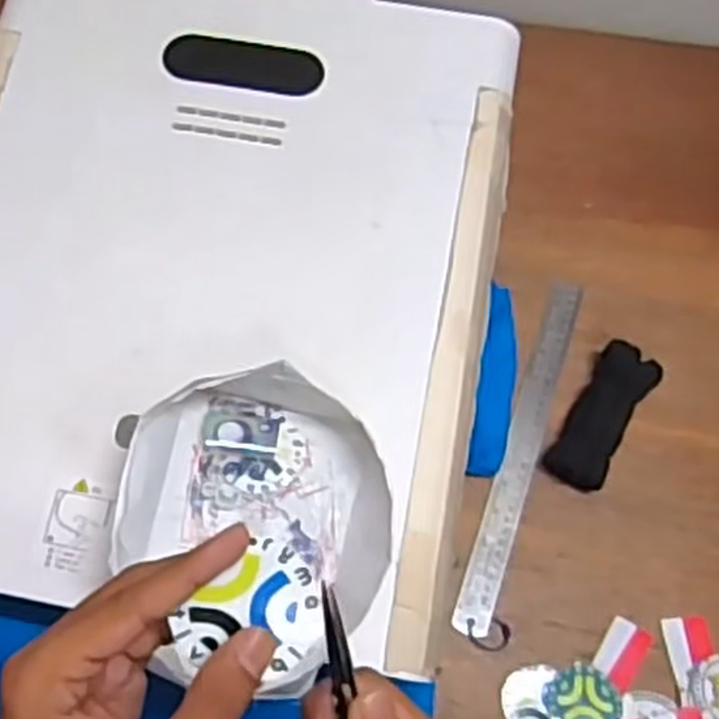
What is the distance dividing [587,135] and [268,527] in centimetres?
54.4

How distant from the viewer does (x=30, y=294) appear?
24.79 inches

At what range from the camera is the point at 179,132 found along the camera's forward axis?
0.691m

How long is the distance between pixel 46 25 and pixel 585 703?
26.34 inches

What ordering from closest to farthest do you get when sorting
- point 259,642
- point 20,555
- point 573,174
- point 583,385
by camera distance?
point 259,642 < point 20,555 < point 583,385 < point 573,174

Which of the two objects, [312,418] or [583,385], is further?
[583,385]

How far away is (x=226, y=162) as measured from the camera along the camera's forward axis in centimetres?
68.4

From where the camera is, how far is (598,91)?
3.145ft

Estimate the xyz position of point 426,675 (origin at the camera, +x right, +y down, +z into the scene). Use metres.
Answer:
(0.039, 0.194, 0.570)

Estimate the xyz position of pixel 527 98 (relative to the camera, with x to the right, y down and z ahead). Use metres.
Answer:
(0.156, -0.249, 0.951)

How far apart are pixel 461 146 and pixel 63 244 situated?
0.974ft

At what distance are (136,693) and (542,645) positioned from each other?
466 mm

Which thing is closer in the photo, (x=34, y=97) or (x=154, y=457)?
(x=154, y=457)

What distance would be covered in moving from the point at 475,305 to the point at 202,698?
1.341 ft

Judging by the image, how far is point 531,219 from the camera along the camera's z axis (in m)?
0.904

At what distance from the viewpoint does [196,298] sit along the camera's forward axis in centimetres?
64.2

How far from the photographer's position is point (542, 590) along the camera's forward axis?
30.07 inches

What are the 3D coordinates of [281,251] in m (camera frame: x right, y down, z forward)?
(-0.057, -0.076, 0.662)

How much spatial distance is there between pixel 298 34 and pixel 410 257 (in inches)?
8.18

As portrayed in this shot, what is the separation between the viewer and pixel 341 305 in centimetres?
64.9

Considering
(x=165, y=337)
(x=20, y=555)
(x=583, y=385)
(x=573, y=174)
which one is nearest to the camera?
(x=20, y=555)

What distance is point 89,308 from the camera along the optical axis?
2.060ft

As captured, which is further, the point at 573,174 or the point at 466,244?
the point at 573,174
